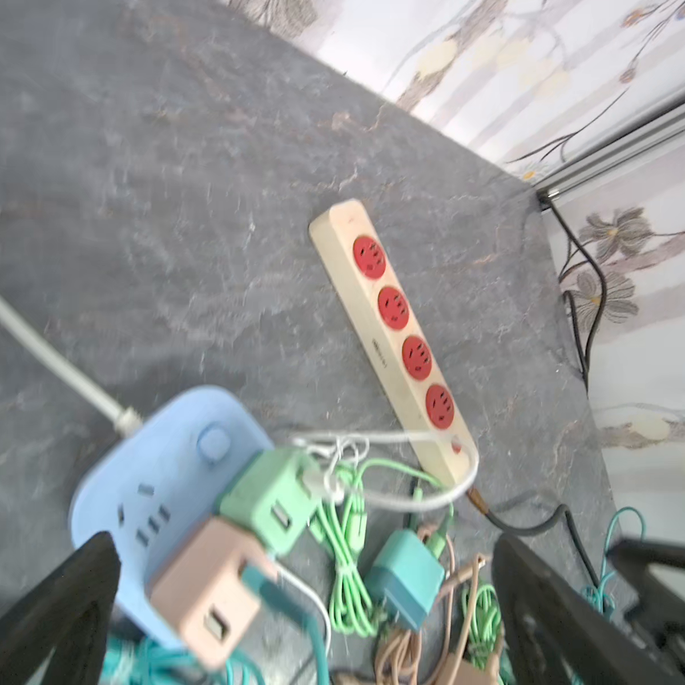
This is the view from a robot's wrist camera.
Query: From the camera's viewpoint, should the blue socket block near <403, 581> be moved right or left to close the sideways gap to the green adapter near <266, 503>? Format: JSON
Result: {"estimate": "left"}
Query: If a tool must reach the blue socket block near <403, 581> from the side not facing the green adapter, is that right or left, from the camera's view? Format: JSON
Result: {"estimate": "right"}
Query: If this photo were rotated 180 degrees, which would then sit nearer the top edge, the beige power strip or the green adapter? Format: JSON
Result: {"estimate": "the green adapter"}
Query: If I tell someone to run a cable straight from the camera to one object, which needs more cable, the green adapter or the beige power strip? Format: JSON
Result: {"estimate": "the beige power strip"}
